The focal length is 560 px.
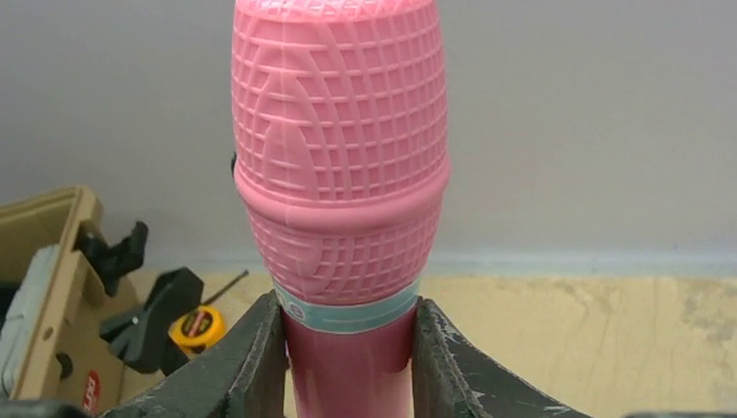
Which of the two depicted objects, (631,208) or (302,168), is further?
(631,208)

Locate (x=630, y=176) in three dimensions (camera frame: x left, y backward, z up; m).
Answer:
(-0.264, -0.571, 0.033)

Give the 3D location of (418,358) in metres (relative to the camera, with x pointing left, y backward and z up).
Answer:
(-0.011, -0.123, -0.033)

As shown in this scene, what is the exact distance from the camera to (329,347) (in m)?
0.103

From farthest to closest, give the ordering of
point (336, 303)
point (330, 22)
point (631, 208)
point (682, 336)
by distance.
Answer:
point (631, 208), point (682, 336), point (336, 303), point (330, 22)

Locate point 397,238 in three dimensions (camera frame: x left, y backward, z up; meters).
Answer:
(-0.005, -0.106, -0.006)

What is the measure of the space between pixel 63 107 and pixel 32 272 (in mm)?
194

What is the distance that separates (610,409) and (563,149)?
0.825ft

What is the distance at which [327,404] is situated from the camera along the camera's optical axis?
0.255ft

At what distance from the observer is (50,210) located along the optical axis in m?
0.616

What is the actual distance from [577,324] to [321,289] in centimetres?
53.7

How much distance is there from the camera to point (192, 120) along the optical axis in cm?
61.6

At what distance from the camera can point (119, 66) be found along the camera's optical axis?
58.3 cm

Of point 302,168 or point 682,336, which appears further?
point 682,336

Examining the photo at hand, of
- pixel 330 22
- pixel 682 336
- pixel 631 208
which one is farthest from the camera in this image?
pixel 631 208

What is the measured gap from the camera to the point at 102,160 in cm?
68.3

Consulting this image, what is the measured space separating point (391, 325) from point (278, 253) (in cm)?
3.0

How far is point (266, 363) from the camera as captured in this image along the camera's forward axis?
0.103 m

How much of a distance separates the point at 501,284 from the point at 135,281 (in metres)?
0.483

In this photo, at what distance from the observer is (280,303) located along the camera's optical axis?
12.8 centimetres

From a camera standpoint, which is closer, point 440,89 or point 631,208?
point 440,89

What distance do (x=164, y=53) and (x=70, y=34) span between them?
10.0 centimetres

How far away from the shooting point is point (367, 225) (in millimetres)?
101
